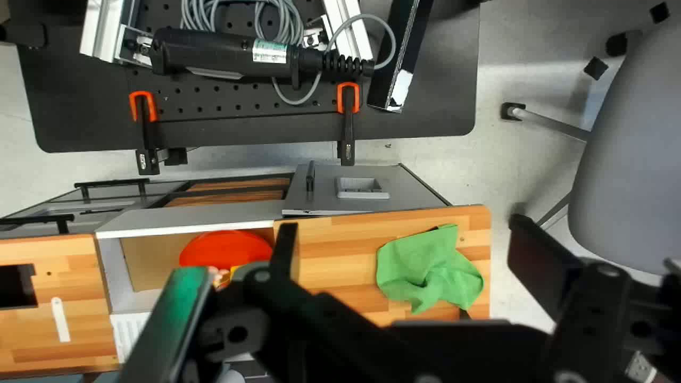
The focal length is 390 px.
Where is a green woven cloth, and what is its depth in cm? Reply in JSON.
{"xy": [426, 274], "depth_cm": 66.1}
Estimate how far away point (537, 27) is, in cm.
120.7
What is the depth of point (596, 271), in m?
0.115
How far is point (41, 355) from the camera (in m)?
0.769
